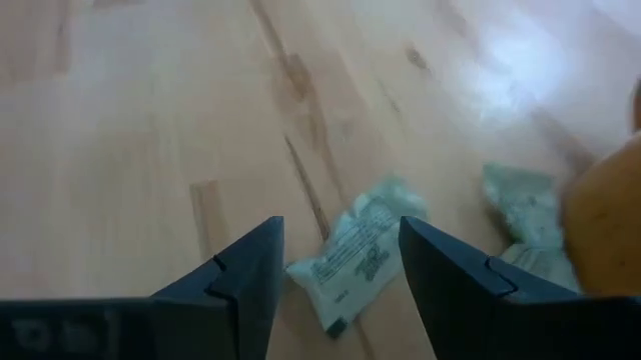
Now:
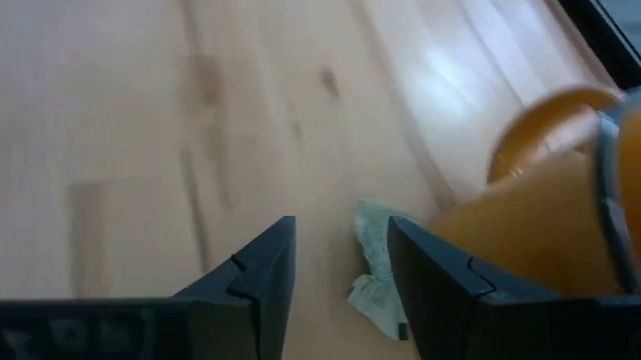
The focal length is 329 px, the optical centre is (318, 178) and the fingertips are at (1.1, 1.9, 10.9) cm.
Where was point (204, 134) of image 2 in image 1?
[303, 124]
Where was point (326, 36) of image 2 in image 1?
[402, 19]
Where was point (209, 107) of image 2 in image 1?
[303, 100]
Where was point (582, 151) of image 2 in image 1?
out of view
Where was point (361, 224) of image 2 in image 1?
[492, 191]
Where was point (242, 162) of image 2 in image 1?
[346, 145]
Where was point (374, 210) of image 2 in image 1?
[505, 174]
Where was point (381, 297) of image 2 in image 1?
[545, 263]
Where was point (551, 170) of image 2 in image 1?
out of view
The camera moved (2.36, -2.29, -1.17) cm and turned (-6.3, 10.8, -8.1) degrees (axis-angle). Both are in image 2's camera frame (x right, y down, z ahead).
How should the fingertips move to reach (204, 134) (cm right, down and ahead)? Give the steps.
In image 1: (303, 124)
Lens distortion: small
Corrected for the turn = (303, 124) rotated by (6.3, -10.8, 8.1) degrees = (249, 78)
Shift in y = 78 - 134 = -56 px
Pixels from centre = 78 - 178 = -100 px
Depth = (focal length * move down - pixels from centre * move ahead) / shift = (329 * (-2.29) - (-100) * (-1.17)) / (-56) = (-753.41 - 117) / (-56) = -870.41 / (-56) = 15.5 cm
Right of the camera = (x - centre x) * depth / focal length = (204 - 318) * 15.5 / 329 = -5.4 cm
Down from the camera = (y - centre y) * depth / focal length = (134 - 178) * 15.5 / 329 = -2.1 cm
From the fingertips = (right, down, depth) - fingertips = (-5.4, -2.1, 15.5) - (1.1, 1.9, 10.9) = (-6.5, -4.0, 4.6) cm
Between the fingers? no
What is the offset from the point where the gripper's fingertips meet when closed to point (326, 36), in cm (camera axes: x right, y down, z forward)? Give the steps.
In image 1: (402, 19)
Lens distortion: small
Corrected for the turn = (402, 19) rotated by (6.3, -10.8, 8.1) degrees = (366, -12)
Shift in y = -12 - 36 = -48 px
Pixels from centre = -12 - 178 = -190 px
Depth = (focal length * move down - pixels from centre * move ahead) / shift = (329 * (-2.29) - (-190) * (-1.17)) / (-48) = (-753.41 - 222.3) / (-48) = -975.71 / (-48) = 20.3 cm
Right of the camera = (x - centre x) * depth / focal length = (326 - 318) * 20.3 / 329 = 0.5 cm
Down from the camera = (y - centre y) * depth / focal length = (36 - 178) * 20.3 / 329 = -8.8 cm
From the fingertips = (right, down, depth) - fingertips = (0.5, -8.8, 20.3) - (1.1, 1.9, 10.9) = (-0.6, -10.7, 9.4) cm
Between the fingers? no
